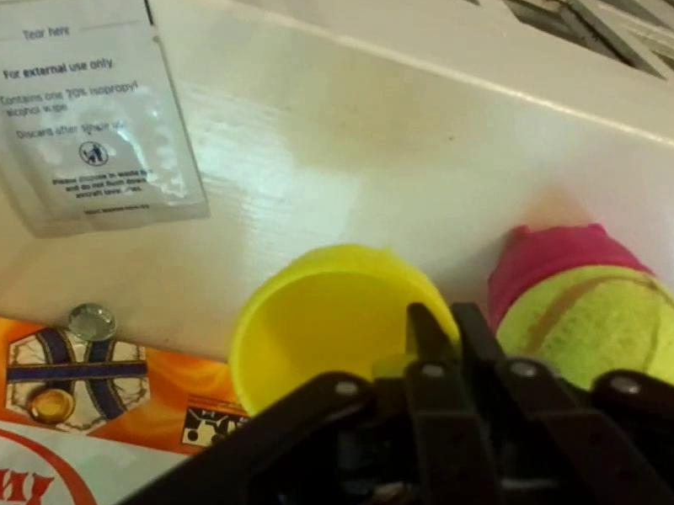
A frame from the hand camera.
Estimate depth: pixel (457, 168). roughly 212 mm
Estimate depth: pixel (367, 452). roughly 121 mm
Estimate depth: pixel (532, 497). roughly 94 mm
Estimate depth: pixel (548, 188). roughly 218 mm
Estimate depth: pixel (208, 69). roughly 187 mm
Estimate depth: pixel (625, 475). roughly 89 mm
